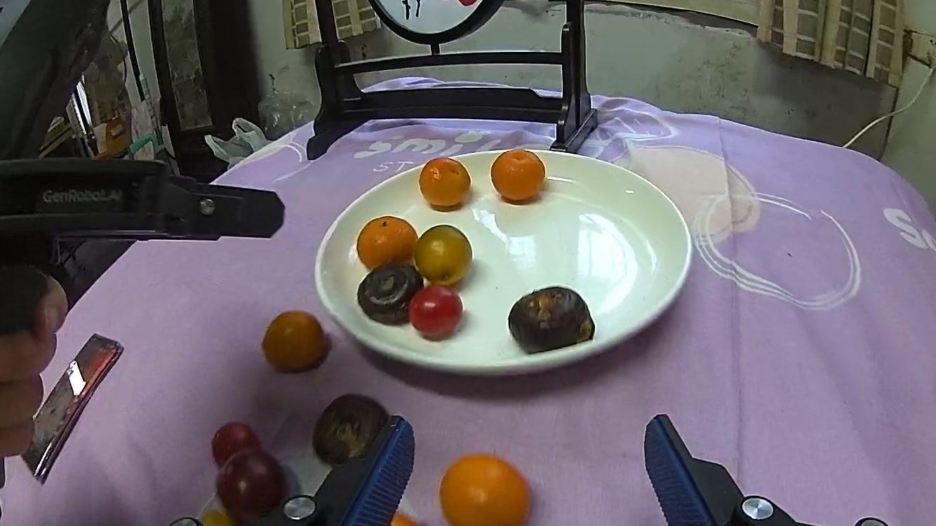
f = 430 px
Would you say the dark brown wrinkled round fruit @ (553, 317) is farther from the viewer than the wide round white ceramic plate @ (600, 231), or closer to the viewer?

closer

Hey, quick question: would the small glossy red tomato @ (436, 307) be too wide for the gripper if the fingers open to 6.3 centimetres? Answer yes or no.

no

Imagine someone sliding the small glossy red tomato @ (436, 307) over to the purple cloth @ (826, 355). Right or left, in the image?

right

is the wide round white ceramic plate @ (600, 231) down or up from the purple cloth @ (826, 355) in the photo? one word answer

up

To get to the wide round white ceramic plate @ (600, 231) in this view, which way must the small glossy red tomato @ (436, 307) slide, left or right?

right

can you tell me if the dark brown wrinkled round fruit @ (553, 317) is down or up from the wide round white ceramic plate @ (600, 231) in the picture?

down

